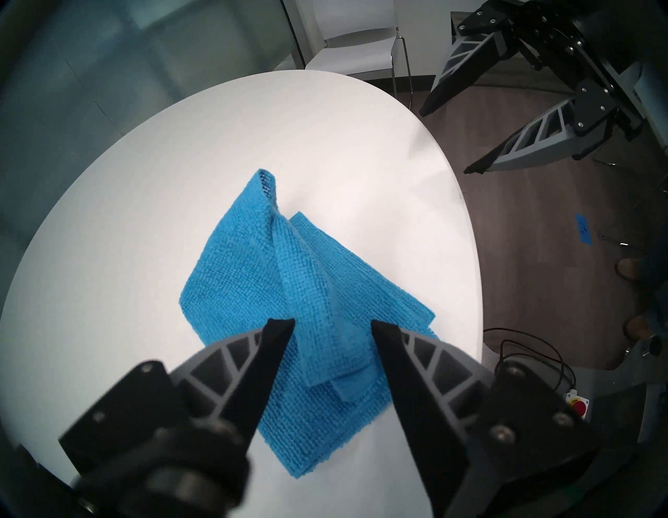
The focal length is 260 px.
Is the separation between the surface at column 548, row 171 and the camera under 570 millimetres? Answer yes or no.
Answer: no
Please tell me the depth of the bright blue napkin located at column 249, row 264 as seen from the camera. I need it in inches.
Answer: I'd say 5.7 inches.
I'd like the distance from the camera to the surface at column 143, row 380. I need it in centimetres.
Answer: The depth is 6.1 centimetres.
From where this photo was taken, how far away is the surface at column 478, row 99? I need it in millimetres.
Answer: It's 1444 millimetres away.
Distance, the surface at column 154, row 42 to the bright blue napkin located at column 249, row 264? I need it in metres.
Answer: Roughly 1.134 metres.
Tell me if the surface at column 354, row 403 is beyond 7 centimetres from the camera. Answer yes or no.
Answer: yes
